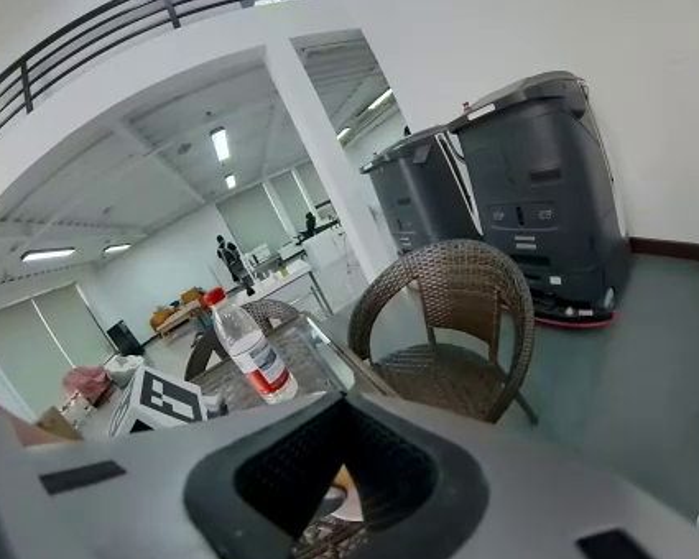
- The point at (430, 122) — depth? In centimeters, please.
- 184.5cm from the camera.
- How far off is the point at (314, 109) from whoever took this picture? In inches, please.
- The depth is 68.4in.
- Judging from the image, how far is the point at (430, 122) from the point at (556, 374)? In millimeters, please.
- Estimated: 2021mm.
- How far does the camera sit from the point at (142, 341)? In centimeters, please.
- Maybe 478.3cm.
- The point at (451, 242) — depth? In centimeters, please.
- Depth: 64.3cm.
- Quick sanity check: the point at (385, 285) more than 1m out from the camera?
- No.
